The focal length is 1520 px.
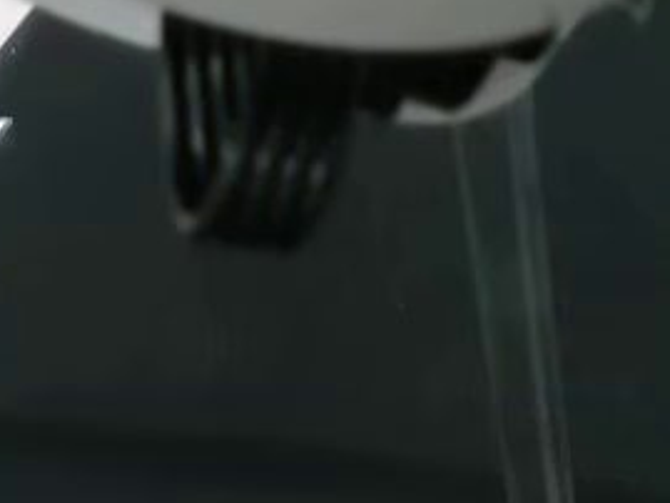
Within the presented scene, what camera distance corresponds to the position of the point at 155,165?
666 mm

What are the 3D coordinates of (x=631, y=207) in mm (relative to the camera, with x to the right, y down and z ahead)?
(110, -16, 589)

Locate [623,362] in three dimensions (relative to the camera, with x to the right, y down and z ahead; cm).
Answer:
(9.7, 3.8, 52.7)

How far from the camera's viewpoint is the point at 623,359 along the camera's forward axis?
528 mm

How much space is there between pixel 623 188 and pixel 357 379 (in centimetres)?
13.5

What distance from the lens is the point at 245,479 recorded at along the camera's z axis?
51.3 cm

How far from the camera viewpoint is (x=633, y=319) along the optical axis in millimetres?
542

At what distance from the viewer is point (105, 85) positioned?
2.389ft

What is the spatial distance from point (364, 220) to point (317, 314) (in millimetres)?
56

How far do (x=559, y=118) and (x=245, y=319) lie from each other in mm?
162

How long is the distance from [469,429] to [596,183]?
0.446 ft

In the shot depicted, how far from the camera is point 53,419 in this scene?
1.811 ft

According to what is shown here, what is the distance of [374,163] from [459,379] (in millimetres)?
137

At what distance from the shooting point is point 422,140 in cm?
64.7

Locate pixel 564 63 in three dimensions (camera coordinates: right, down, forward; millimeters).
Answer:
(97, -80, 671)

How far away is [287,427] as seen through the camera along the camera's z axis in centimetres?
52.9

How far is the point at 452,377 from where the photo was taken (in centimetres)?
53.5
